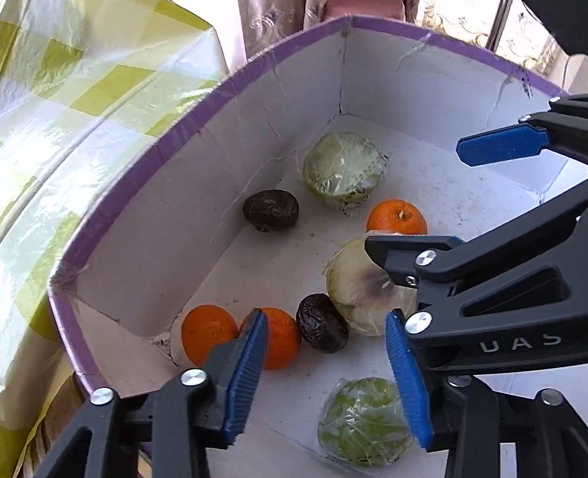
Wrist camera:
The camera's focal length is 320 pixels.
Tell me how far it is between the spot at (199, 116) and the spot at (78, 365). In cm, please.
13.6 centimeters.
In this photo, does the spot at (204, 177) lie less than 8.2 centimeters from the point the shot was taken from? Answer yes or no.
No.
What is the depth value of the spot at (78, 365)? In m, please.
0.086 meters.
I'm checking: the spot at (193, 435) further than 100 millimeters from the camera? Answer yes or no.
No.
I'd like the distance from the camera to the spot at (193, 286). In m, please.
0.219 meters.
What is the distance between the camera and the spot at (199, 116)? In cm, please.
16.2 centimeters.
